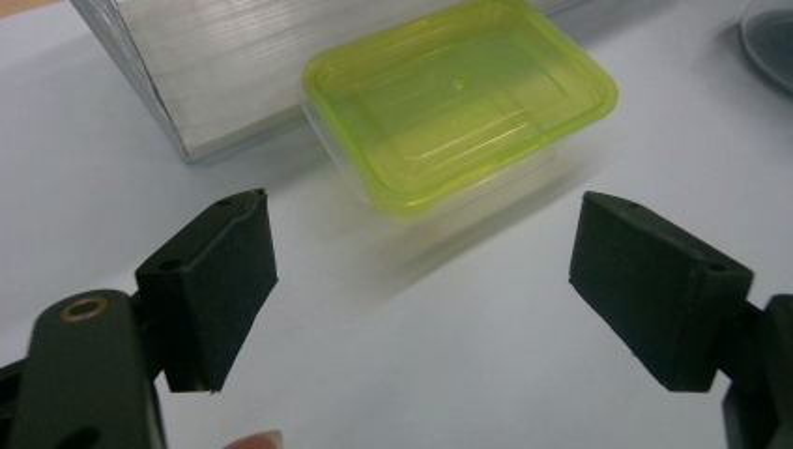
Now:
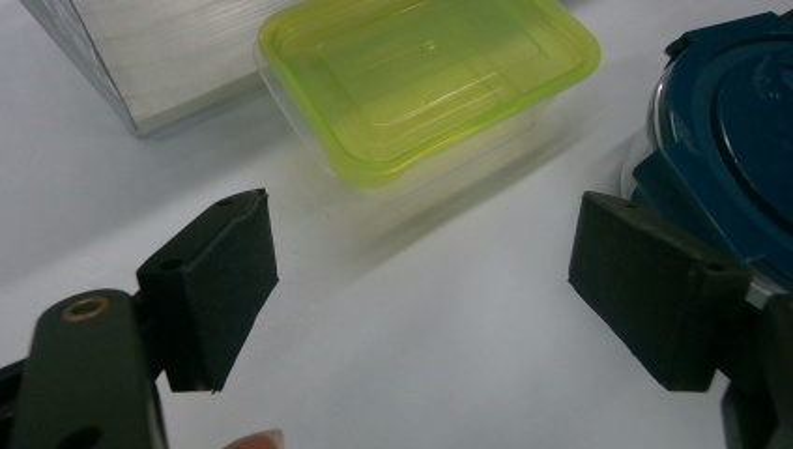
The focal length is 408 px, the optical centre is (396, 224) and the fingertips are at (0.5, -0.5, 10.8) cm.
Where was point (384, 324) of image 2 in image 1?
[409, 342]
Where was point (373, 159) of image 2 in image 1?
[404, 190]
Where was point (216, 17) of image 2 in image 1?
[259, 55]
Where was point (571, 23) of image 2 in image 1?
[589, 65]
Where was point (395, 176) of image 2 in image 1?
[424, 207]
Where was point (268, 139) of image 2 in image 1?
[307, 167]
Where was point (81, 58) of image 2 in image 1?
[142, 90]
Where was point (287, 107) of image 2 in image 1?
[325, 138]
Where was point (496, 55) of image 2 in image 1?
[520, 93]
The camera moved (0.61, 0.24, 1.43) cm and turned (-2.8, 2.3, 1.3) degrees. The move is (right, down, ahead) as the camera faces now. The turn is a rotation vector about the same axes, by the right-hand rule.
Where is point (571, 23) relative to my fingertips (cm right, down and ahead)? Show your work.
In image 1: (589, 65)
Lens distortion: small
Corrected for the turn = (589, 65) rotated by (2.8, -2.3, -1.3) degrees = (569, 40)
Disparity in y = 40 − 23 = 17 px
Pixels from centre = 40 − 224 = -184 px
Depth = (focal length × move down − pixels from centre × move ahead) ÷ disparity = (408 × 0.24 − (-184) × 1.43) ÷ 17 = (97.92 − (-263.12)) ÷ 17 = 361.04 ÷ 17 = 21.2 cm
Right of the camera ≈ 9.2 cm
Down from the camera ≈ -10.6 cm
From the fingertips = (right, down, depth) − fingertips = (9.2, -10.6, 21.2) − (0.5, -0.5, 10.8) = (8.7, -10.1, 10.4) cm
Would closing now pinch that exact spot? no
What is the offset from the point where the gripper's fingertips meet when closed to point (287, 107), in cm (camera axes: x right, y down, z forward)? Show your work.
In image 1: (325, 138)
Lens distortion: small, but the point shifts too little to triangulate reliably
Depth ≈ 18.4 cm
Right of the camera = (x − centre x) × depth ÷ focal length = (287 − 396) × 18.4 ÷ 408 = -4.9 cm
Down from the camera = (y − centre y) × depth ÷ focal length = (107 − 224) × 18.4 ÷ 408 = -5.3 cm
From the fingertips = (right, down, depth) − fingertips = (-4.9, -5.3, 18.4) − (0.5, -0.5, 10.8) = (-5.4, -4.8, 7.6) cm
Would closing now pinch that exact spot? no
